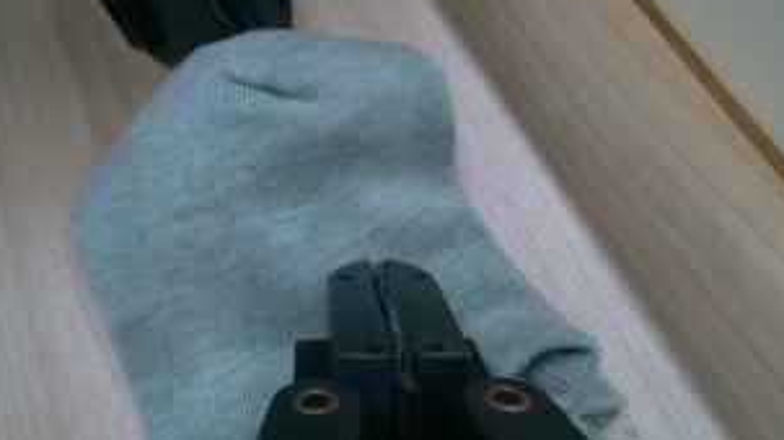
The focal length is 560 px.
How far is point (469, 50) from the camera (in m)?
0.136
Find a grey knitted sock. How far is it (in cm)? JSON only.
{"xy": [272, 177], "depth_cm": 10.2}
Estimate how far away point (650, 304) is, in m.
0.113
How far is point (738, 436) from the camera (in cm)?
10.4
